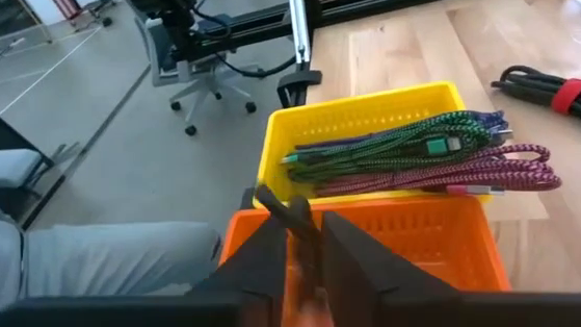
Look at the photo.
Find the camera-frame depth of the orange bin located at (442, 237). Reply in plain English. In camera coordinates, the orange bin located at (442, 237) has a depth of 20.7 cm.
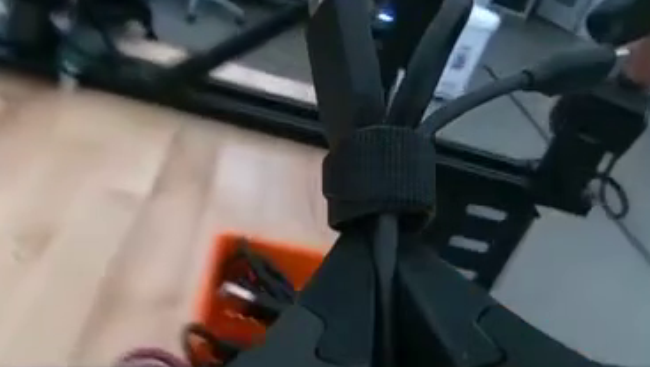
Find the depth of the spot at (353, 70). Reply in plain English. In camera coordinates, the spot at (353, 70) has a depth of 11.8 cm.
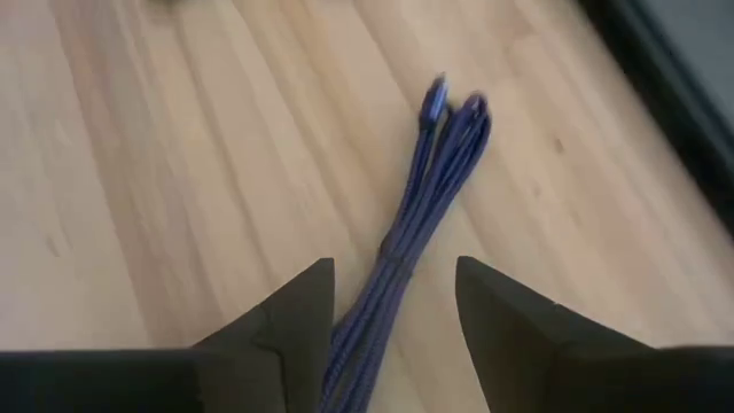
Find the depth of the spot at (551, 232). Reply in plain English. In camera coordinates, the spot at (551, 232) has a depth of 18.1 cm.
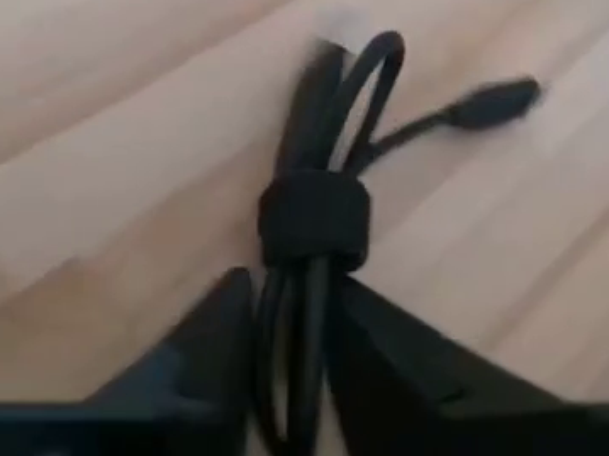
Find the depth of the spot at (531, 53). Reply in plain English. In camera coordinates, the spot at (531, 53) has a depth of 12.1 cm.
